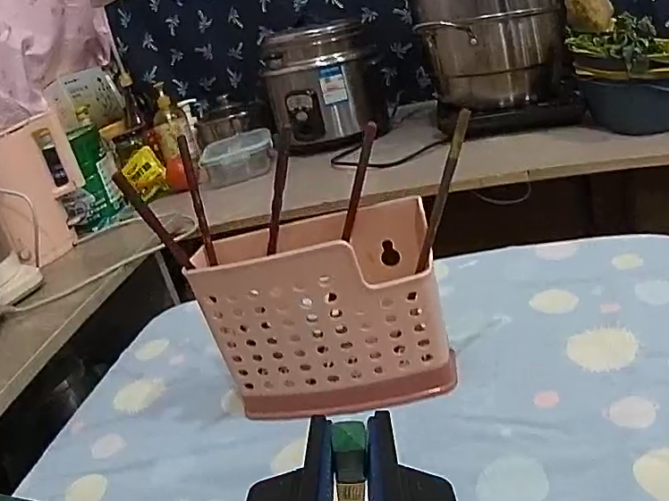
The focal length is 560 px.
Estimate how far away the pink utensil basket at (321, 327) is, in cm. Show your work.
Physical span ≈ 17.9 cm
Edges: (217, 341), (437, 293)
Apparent span = √((437 − 217)² + (341 − 293)²) = 225 px
Depth = focal length × physical span ÷ apparent span = 560 × 17.9 ÷ 225 = 44.6 cm
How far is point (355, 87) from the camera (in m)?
1.062
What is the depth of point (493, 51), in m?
0.882
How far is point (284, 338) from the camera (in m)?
0.424
